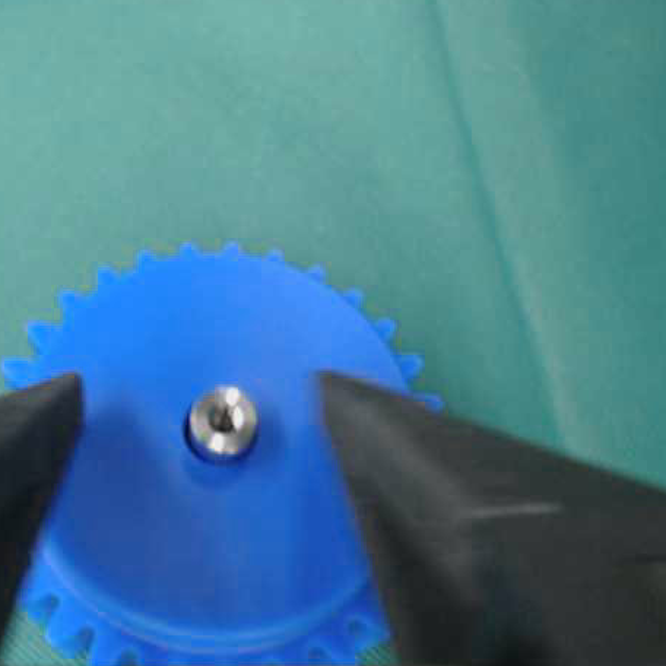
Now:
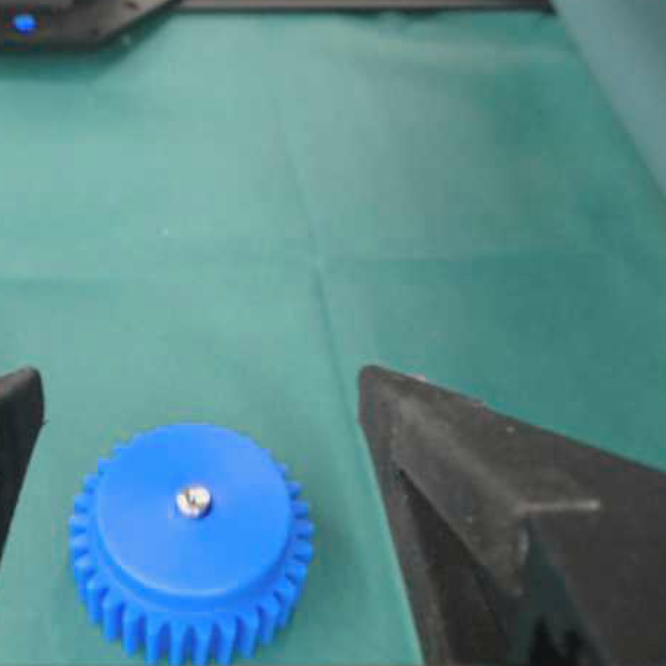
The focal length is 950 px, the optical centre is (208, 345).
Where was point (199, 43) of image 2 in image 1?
out of view
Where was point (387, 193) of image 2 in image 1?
out of view
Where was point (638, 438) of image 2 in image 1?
out of view
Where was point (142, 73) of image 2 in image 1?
out of view
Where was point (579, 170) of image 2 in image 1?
out of view
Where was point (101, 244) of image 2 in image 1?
out of view
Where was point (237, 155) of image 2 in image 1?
out of view
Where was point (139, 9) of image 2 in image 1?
out of view
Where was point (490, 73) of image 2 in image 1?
out of view
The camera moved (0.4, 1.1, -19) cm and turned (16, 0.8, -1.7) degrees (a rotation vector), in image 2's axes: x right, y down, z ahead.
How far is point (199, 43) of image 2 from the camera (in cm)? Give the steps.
Same point in image 1: out of view, so can't triangulate
Depth ≈ 56.6 cm
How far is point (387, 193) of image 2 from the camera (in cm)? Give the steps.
Same point in image 1: out of view, so can't triangulate
Depth ≈ 49.4 cm
